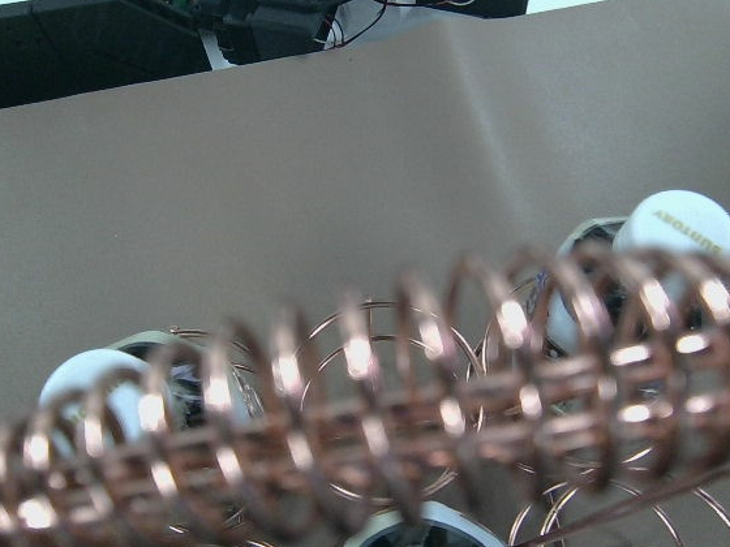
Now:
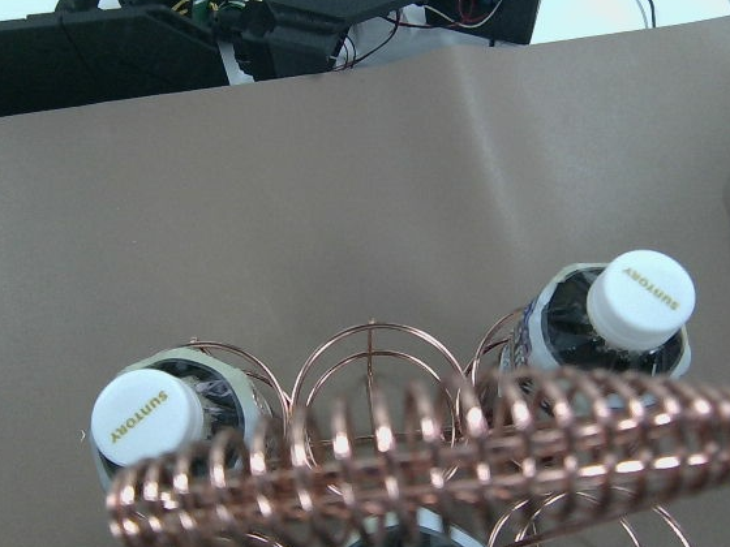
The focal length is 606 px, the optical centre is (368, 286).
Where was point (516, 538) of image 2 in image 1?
[541, 532]
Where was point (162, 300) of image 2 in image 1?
[147, 296]
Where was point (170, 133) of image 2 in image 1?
[150, 122]
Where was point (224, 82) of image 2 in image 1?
[207, 69]
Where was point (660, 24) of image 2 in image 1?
out of view
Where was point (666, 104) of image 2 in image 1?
[672, 69]
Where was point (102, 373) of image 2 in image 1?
hidden
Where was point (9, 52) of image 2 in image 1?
out of view
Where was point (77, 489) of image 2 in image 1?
hidden
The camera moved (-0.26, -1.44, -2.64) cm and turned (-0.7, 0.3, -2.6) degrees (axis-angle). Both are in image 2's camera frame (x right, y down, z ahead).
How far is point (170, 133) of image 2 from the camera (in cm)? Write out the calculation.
In image 1: (150, 122)
Lens distortion: small
Without the rotation = (150, 122) rotated by (0.7, -0.3, 2.6) degrees = (154, 104)
Disparity in y = 104 - 133 = -29 px
Pixels from centre = 104 - 286 = -182 px
Depth = (focal length × move down - pixels from centre × move ahead) / disparity = (606 × (-1.44) - (-182) × (-2.64)) / (-29) = (-872.64 - 480.48) / (-29) = -1353.12 / (-29) = 46.7 cm
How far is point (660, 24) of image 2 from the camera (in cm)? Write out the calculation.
In image 1: out of view, so can't triangulate
Estimated depth ≈ 64.4 cm
